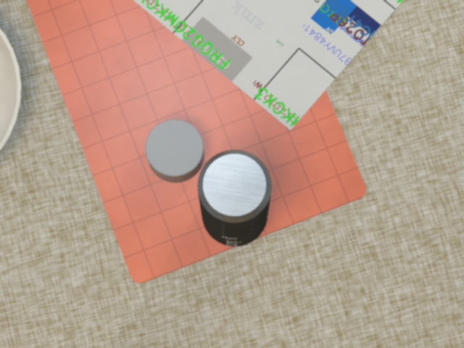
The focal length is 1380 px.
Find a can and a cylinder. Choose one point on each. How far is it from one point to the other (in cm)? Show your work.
Can: at (234, 197), depth: about 97.8 cm
Cylinder: at (175, 151), depth: about 109.2 cm
Gap in the image plane: about 5.8 cm
Depth gap = 109.2 - 97.8 = 11.4 cm
Straight-line distance = sqrt(gap in the image plane^2 + depth gap^2) = sqrt(5.8^2 + 11.4^2) = 12.8 cm
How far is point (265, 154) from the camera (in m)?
1.121
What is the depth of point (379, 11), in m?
1.143
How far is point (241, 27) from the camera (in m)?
1.141
